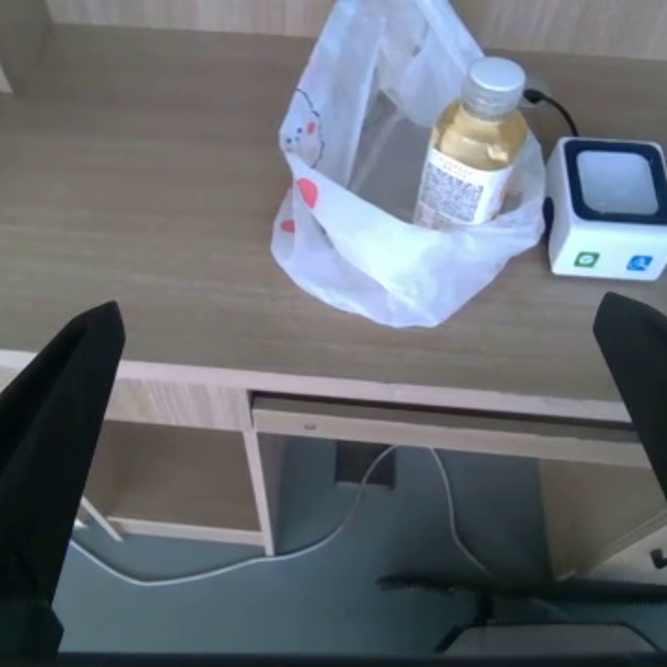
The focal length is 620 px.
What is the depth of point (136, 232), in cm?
55.1
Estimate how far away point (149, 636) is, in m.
1.00
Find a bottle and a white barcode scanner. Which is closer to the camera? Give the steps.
Bottle: pixel (478, 132), depth ~ 41.7 cm
White barcode scanner: pixel (610, 213), depth ~ 49.7 cm
Compare the depths: 41.7 < 49.7
Answer: bottle
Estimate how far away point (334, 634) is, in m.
1.00
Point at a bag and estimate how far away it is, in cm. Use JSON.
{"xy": [397, 271], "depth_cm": 45.3}
